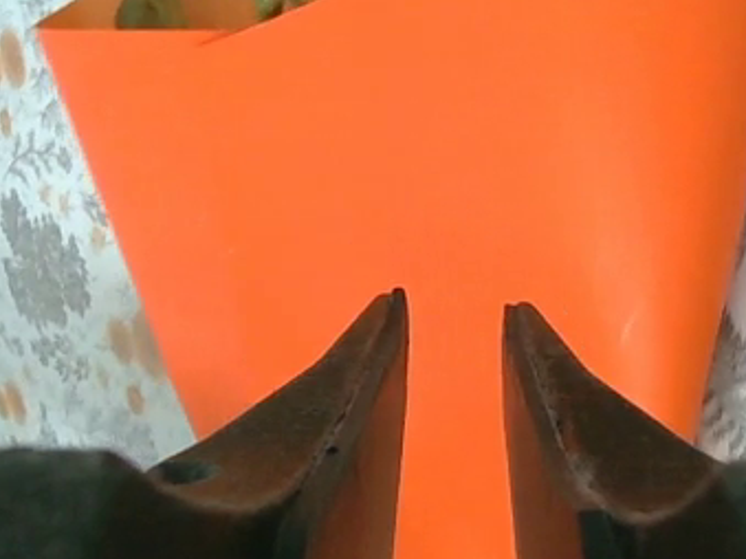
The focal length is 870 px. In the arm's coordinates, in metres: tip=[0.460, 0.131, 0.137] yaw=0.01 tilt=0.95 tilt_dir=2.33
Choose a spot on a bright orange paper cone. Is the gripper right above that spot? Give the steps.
Bright orange paper cone: at (518, 115)
Going straight down, the gripper lands at: (726, 216)
Offset right in the picture ~ -0.049 m
Offset up in the picture ~ 0.023 m
Picture right, in the arm's axes = (cos(yaw), sin(yaw)) = (cos(0.01), sin(0.01)) = (1.000, 0.010)
Picture up, in the arm's axes = (-sin(yaw), cos(yaw)) = (-0.010, 1.000)
Move = offset right * picture right + offset up * picture up = -0.049 * (1.000, 0.010) + 0.023 * (-0.010, 1.000) = (-0.049, 0.023) m
Target = tip + move = (0.460, 0.131) + (-0.049, 0.023) = (0.411, 0.154) m
Length of the move = sqrt((-0.049)**2 + 0.023**2) = 0.054 m
Lined up (within 0.02 m)? 0.054 >= 0.02, so no
